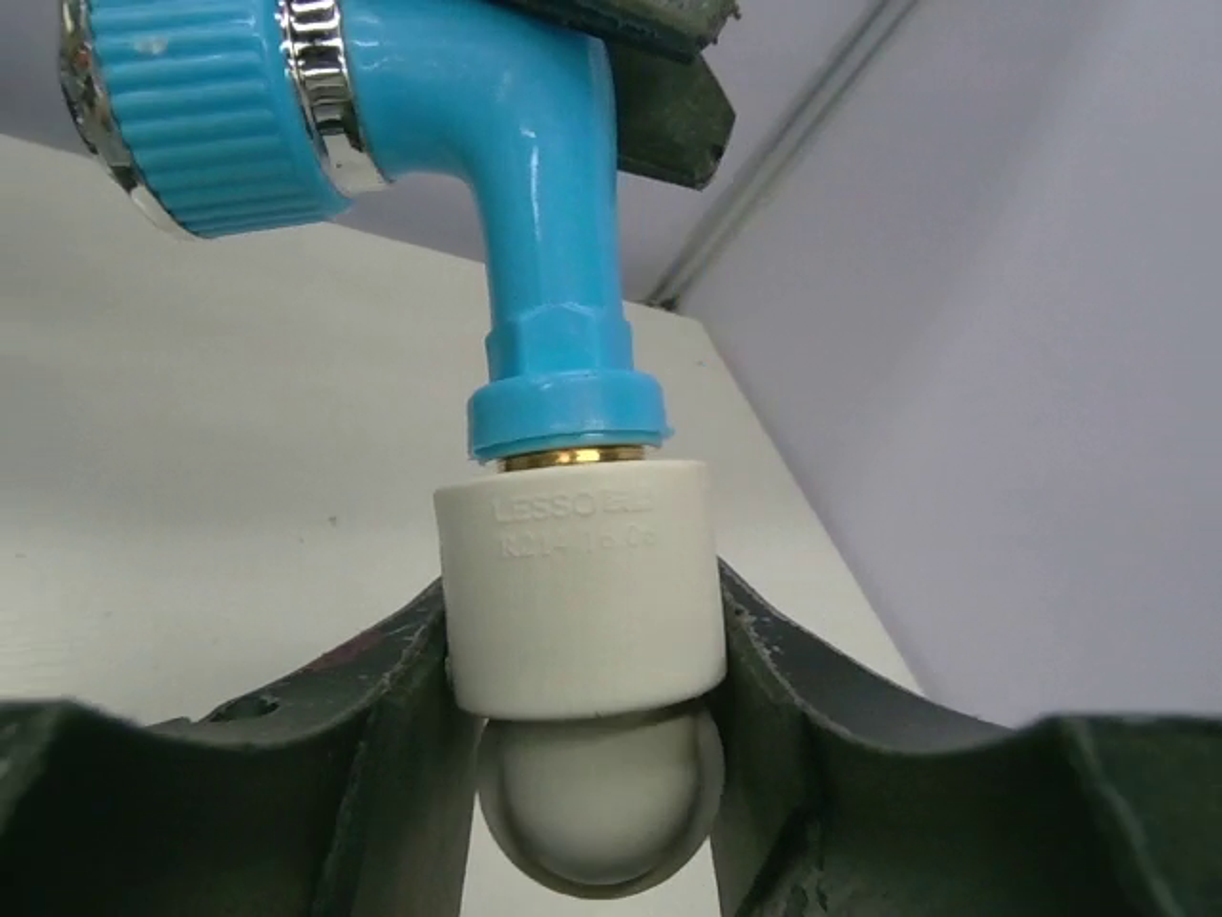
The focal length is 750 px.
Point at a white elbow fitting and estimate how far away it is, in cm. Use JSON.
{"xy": [579, 568], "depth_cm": 9.2}
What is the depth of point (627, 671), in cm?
9.2
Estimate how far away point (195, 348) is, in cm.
44.2
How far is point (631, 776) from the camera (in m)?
0.096
